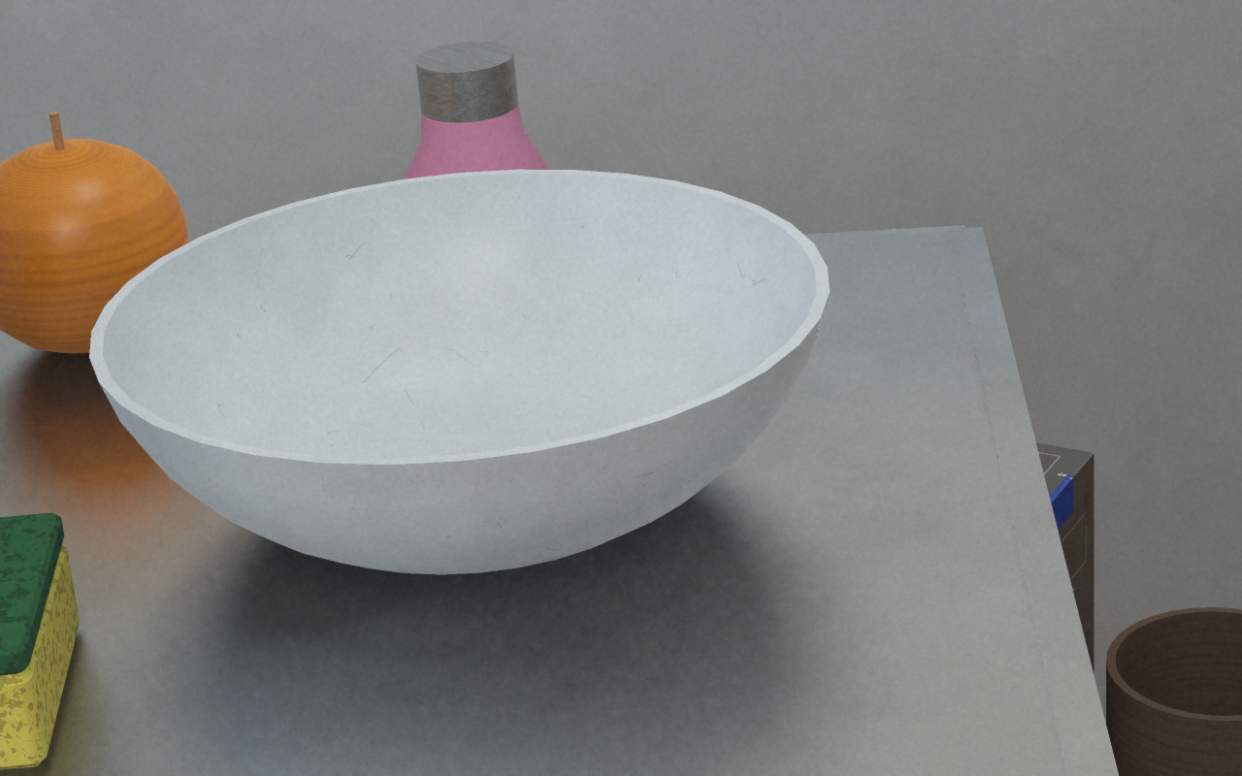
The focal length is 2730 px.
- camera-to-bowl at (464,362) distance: 0.702 m.
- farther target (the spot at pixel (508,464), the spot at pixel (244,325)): The spot at pixel (244,325).
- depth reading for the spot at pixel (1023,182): 1.250 m.
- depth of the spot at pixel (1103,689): 1.355 m.
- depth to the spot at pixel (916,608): 0.592 m.
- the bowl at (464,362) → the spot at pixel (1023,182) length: 0.599 m.
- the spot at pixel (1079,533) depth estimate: 0.883 m.
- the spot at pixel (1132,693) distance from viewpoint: 0.881 m.
